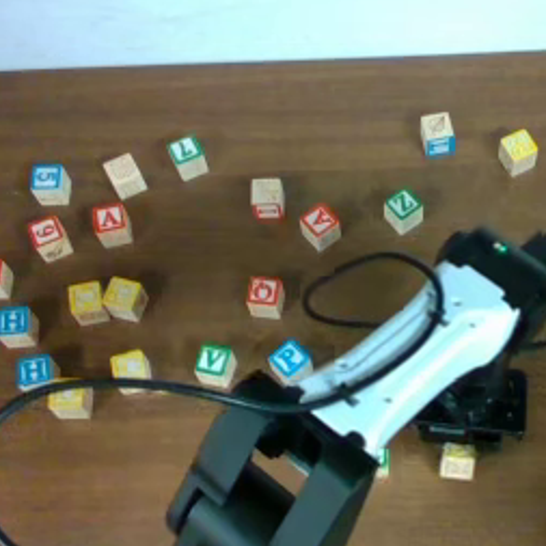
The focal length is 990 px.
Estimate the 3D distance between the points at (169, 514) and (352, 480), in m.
0.123
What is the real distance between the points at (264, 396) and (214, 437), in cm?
3.9
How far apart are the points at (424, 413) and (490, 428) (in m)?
0.057
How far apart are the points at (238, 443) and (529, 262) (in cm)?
25.1
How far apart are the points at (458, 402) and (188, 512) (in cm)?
28.8
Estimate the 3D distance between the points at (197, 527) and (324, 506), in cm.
8.6
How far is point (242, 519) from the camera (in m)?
0.556
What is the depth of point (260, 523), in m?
0.555
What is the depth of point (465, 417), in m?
0.807
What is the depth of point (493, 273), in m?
0.661
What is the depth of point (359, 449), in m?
0.529
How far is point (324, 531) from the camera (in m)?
0.528
